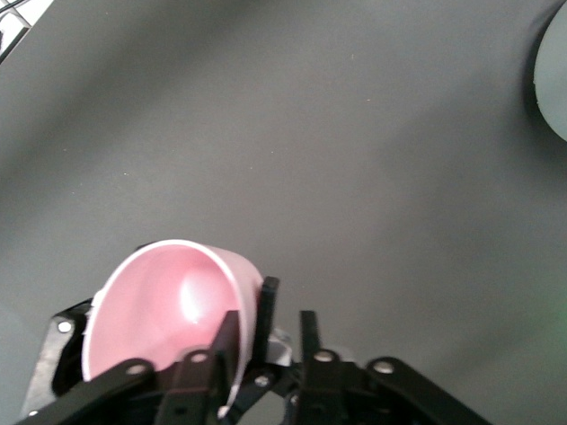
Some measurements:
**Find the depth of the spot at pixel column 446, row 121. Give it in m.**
0.514

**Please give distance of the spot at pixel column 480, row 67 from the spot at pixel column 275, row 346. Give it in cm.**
51.0

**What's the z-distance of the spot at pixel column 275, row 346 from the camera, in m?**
0.165

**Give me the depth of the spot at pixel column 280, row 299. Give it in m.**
0.619

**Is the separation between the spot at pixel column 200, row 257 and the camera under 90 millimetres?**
No.

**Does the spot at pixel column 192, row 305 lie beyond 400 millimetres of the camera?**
No.

